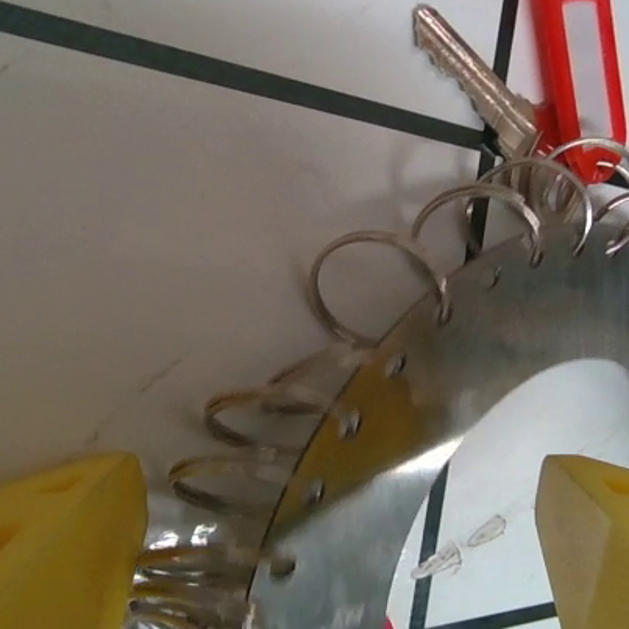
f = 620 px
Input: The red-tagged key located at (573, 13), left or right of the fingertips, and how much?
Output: Right 4.8 cm.
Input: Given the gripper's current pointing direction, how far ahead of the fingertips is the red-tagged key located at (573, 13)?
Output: 6.6 cm.
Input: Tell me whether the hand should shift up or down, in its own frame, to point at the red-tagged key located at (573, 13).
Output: Up.
